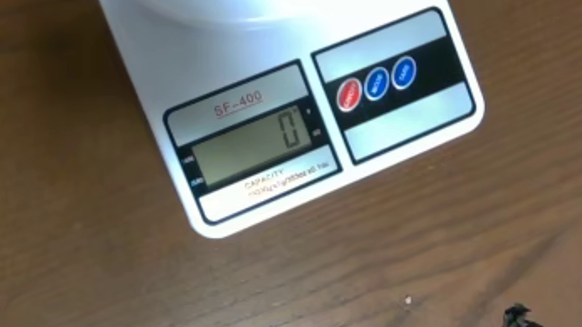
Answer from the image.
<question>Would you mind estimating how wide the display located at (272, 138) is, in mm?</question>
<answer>20 millimetres</answer>
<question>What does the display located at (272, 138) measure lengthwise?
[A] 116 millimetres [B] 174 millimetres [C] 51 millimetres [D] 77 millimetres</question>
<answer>C</answer>
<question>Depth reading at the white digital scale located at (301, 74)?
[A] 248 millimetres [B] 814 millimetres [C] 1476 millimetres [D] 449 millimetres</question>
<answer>A</answer>
